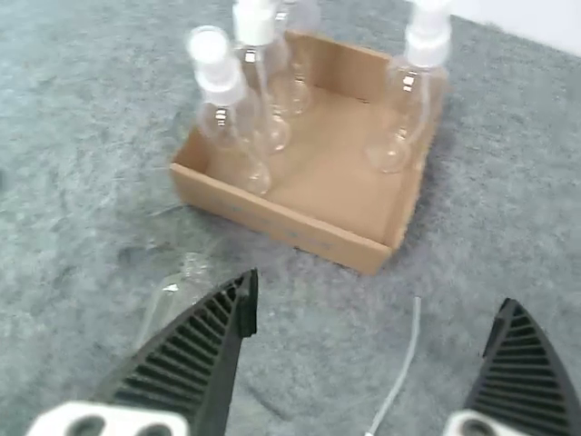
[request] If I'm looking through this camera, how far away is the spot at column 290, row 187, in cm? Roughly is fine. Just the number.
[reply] 32
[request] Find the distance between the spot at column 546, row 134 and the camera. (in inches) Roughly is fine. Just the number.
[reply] 14
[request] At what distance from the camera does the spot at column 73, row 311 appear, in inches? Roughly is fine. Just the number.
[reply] 11
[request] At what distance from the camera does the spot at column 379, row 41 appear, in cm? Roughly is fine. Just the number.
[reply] 40
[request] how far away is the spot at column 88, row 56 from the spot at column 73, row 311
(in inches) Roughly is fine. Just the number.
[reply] 10
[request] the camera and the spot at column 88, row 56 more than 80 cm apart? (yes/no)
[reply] No.
